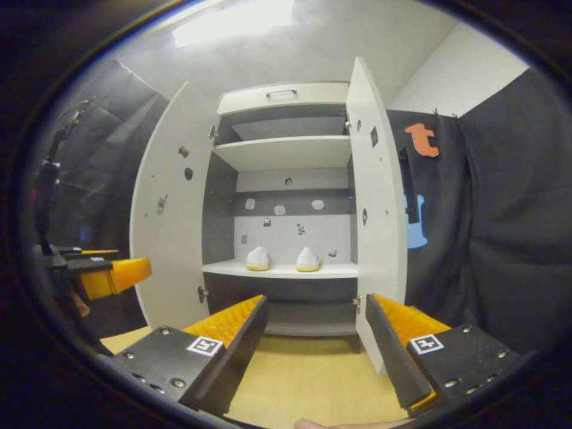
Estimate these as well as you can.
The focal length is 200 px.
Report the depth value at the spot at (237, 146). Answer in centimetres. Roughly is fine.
63 cm
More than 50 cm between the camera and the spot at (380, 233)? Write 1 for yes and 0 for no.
0
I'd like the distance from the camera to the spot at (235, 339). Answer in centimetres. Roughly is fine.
8 cm
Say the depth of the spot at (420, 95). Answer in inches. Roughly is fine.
51 in
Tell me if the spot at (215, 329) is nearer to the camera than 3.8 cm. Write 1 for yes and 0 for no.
0
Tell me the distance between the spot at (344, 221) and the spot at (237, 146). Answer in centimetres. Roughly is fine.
53 cm
